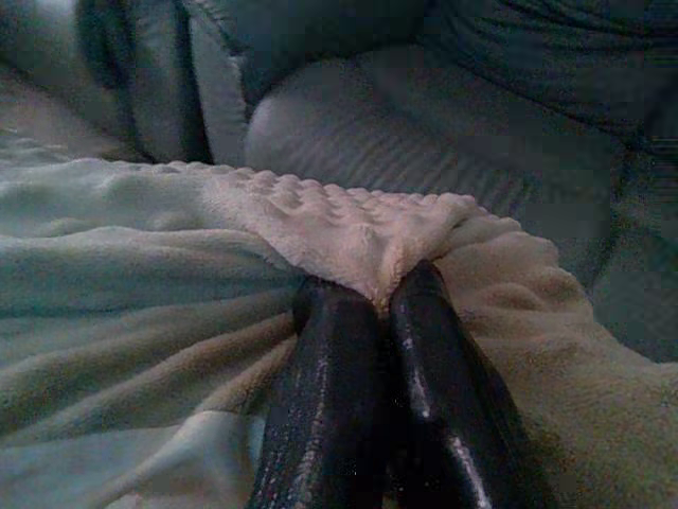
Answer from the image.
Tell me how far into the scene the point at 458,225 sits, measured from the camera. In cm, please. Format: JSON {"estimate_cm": 13.5}
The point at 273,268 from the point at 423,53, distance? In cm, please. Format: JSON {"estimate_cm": 93.7}
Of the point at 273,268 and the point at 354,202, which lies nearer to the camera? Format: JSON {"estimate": "point at 273,268"}
